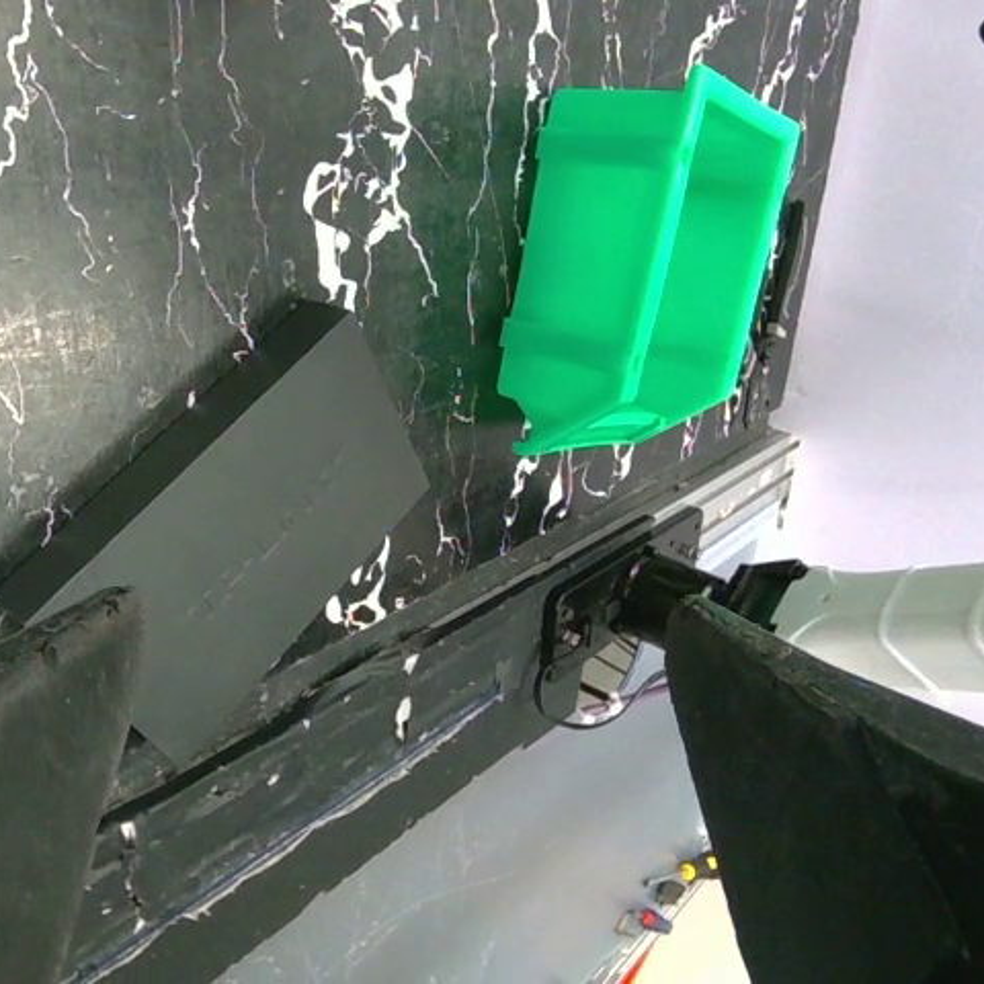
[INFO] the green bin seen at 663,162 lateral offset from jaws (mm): right: 107
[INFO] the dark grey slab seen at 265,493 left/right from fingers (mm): left: 52
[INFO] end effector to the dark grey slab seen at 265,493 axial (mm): 129
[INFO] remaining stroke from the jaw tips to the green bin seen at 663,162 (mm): 265
